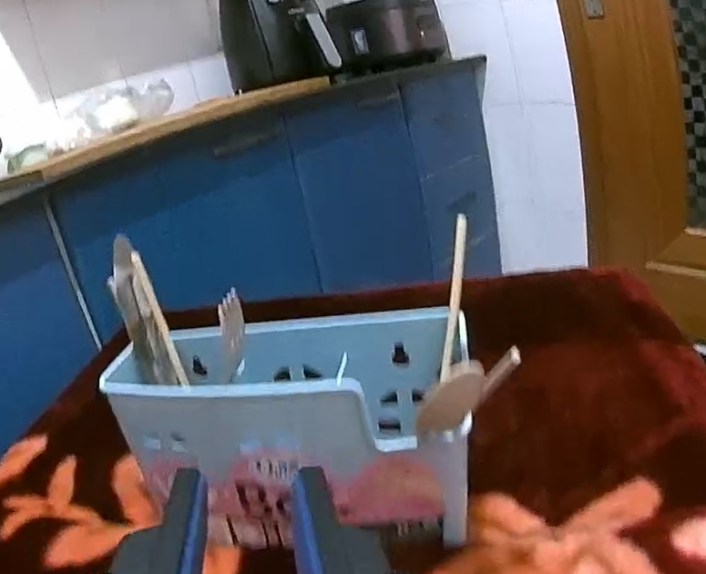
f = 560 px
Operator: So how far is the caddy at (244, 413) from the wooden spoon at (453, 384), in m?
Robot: Straight line: 0.102 metres.
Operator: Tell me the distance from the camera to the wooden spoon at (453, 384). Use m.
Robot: About 0.211 metres from the camera.
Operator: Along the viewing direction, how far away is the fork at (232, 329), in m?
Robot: Approximately 0.284 metres.
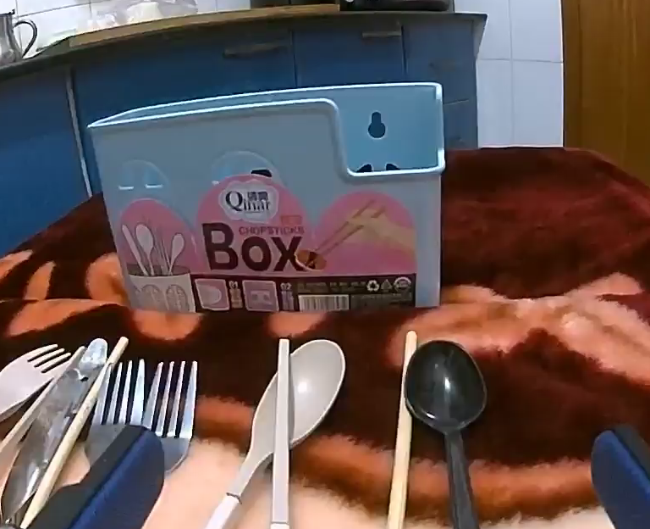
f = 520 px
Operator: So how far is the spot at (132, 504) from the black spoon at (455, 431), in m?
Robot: Straight line: 0.110 metres.
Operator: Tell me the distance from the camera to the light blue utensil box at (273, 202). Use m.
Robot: About 0.250 metres from the camera.
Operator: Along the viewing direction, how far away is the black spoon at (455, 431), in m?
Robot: Approximately 0.163 metres.
